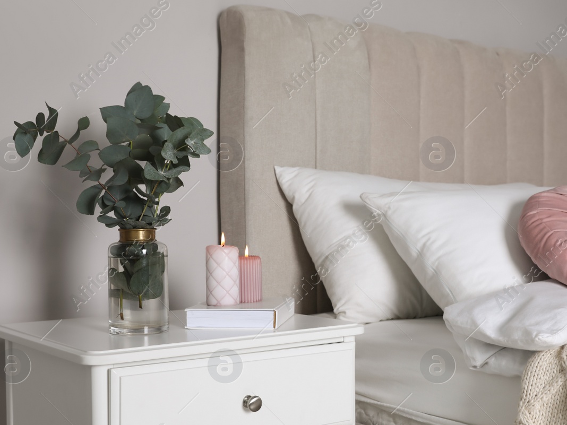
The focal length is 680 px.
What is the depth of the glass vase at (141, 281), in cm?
112.7
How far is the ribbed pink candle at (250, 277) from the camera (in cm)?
128.2
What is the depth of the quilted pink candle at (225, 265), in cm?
122.6
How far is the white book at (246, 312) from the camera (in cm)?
116.4
